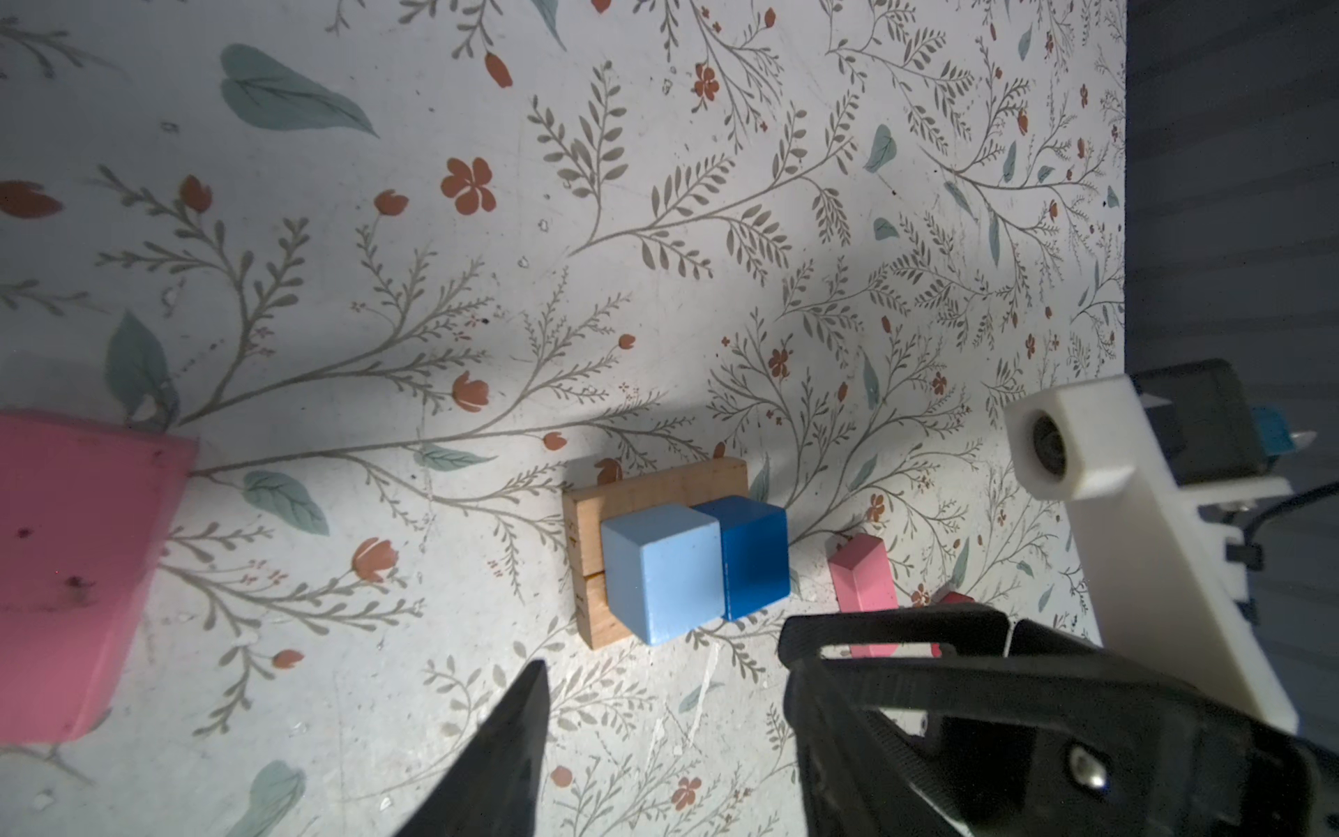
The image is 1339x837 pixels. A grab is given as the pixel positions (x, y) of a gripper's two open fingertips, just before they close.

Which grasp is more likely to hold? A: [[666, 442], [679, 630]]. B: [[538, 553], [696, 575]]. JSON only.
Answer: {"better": "A", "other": "finger_hits_object"}

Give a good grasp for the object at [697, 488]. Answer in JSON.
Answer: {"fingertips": [[665, 649], [672, 425]]}

